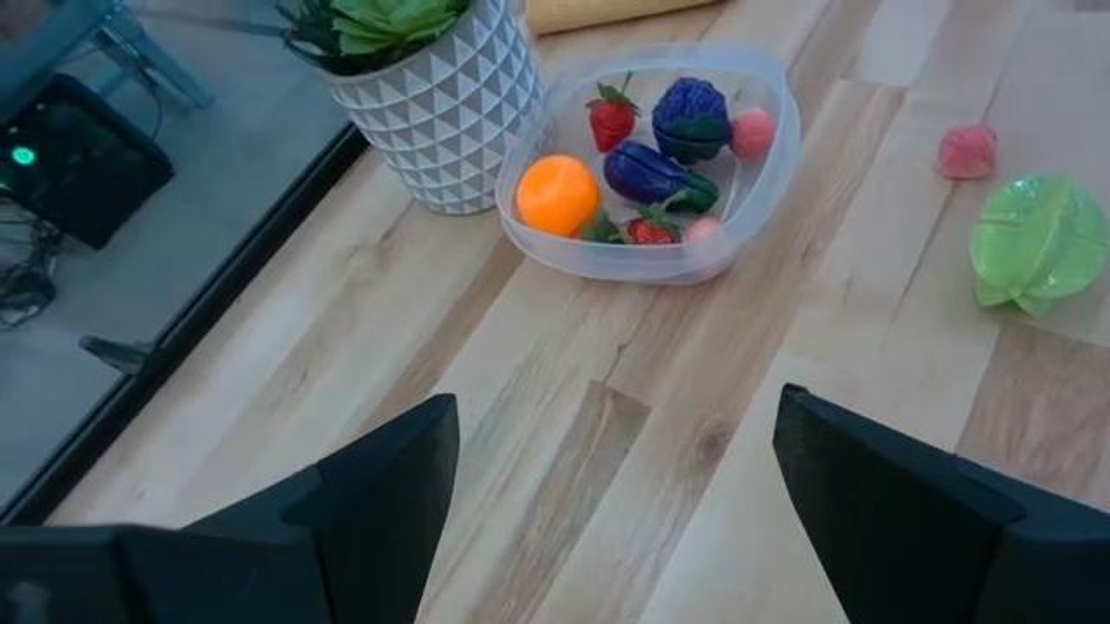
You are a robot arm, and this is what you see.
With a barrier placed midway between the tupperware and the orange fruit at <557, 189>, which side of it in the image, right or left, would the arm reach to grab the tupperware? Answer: Right.
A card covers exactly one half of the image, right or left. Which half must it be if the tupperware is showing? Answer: Left.
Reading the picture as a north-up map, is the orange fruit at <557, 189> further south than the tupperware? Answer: Yes.
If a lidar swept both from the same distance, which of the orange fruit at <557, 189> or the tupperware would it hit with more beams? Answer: The tupperware.
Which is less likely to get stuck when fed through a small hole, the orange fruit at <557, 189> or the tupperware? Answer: The orange fruit.
